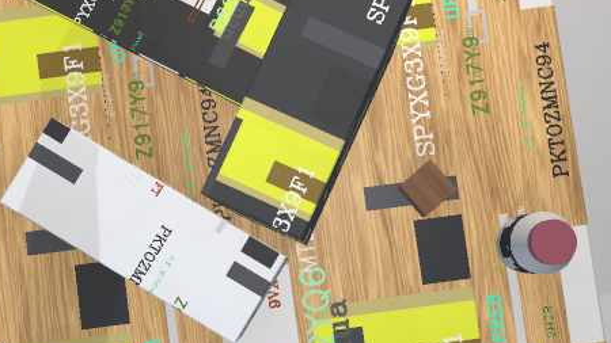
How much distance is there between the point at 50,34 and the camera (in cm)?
75.9

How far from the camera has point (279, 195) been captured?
0.506m

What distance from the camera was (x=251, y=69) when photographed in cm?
74.4

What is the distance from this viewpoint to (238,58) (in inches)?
29.31

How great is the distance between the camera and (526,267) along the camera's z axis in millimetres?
675

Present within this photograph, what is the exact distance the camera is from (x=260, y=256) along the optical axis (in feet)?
2.207

